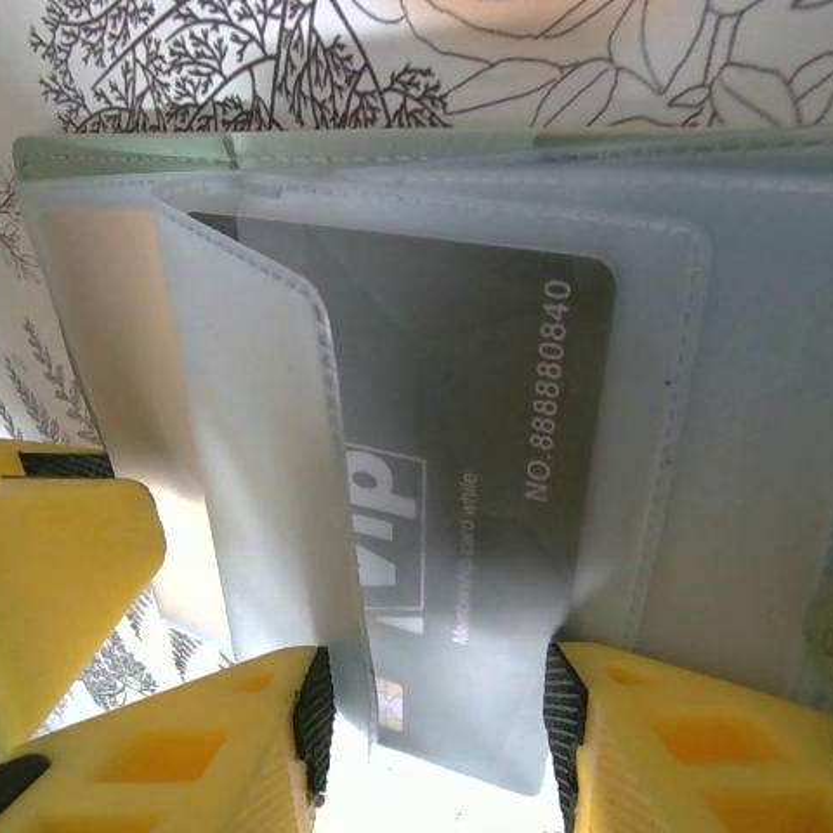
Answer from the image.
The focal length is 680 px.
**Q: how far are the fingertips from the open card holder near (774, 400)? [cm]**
5.7 cm.

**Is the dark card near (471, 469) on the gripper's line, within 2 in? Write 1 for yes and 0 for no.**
1

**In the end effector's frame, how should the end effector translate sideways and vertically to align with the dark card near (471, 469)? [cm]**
0.4 cm right, 2.9 cm up.

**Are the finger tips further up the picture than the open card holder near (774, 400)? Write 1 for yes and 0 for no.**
0.

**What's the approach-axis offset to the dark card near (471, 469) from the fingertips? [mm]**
6 mm.

